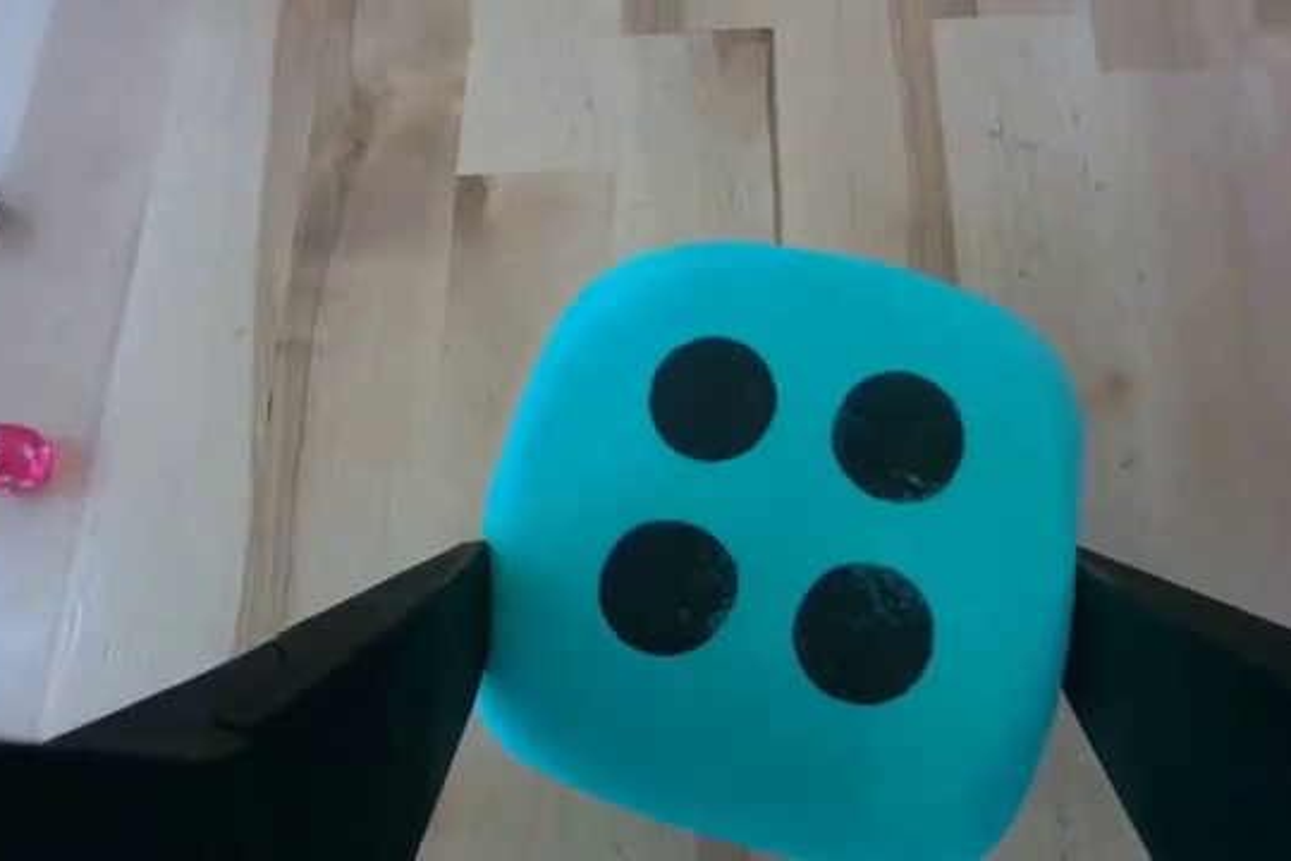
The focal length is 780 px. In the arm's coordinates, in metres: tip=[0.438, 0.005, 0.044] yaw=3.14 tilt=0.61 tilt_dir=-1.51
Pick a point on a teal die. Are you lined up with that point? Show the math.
Teal die: pixel (778, 551)
Going straight down, the gripper lands at: (771, 572)
Offset right in the image ~ 0.000 m
Offset up in the image ~ 0.002 m
Image right, in the arm's axes = (cos(yaw), sin(yaw)) = (cos(3.14), sin(3.14)) = (-1.000, 0.002)
Image up, in the arm's axes = (-sin(yaw), cos(yaw)) = (-0.002, -1.000)
Move = offset right * image right + offset up * image up = 0.000 * (-1.000, 0.002) + 0.002 * (-0.002, -1.000) = (0.000, -0.002) m
New position = tip + move = (0.438, 0.005) + (0.000, -0.002) = (0.438, 0.003) m
Distance to move = sqrt(0.000**2 + (-0.002)**2) = 0.002 m
Lined up (within 0.02 m)? 0.002 < 0.02, so yes
